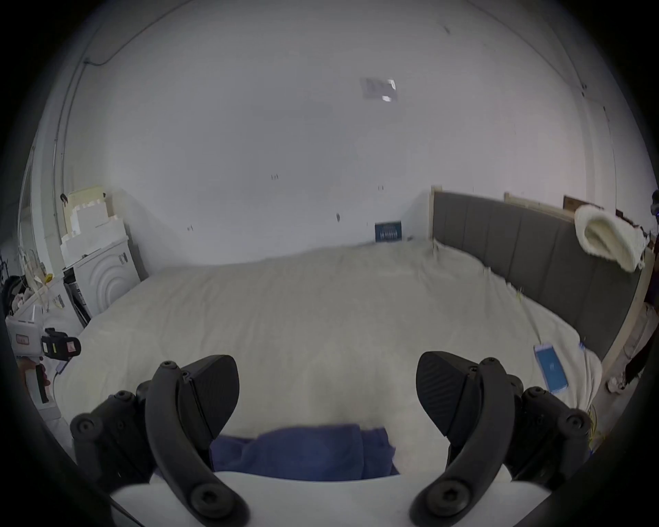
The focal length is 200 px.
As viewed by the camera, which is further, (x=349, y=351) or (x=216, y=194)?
(x=216, y=194)

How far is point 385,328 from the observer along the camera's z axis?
48.9 cm

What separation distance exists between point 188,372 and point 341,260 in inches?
35.59

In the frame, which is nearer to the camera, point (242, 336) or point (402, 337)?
point (402, 337)

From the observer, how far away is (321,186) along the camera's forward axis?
1059 mm

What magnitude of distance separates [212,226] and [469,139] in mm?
1852

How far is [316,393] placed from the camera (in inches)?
13.43

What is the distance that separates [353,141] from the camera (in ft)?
3.17

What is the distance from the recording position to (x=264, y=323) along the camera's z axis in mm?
558

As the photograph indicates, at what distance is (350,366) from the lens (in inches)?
15.58

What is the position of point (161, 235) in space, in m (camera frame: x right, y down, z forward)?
(-1.228, -0.205, 1.063)

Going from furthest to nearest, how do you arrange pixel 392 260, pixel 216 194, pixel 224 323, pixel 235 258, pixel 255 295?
pixel 235 258
pixel 216 194
pixel 392 260
pixel 255 295
pixel 224 323

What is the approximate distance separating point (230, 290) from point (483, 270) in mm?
1055

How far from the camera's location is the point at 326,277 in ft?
2.62

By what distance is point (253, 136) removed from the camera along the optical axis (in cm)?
90.7

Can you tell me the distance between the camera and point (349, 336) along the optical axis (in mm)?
483

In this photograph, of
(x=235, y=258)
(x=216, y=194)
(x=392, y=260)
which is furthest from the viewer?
(x=235, y=258)

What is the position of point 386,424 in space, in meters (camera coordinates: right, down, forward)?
(0.102, 0.288, 0.262)

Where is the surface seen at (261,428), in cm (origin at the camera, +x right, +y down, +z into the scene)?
(-12.9, 30.8, 26.4)

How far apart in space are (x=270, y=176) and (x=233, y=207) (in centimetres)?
29.6

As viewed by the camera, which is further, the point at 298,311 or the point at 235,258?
the point at 235,258

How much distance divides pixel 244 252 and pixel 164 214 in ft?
2.25

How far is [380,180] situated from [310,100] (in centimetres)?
63.6
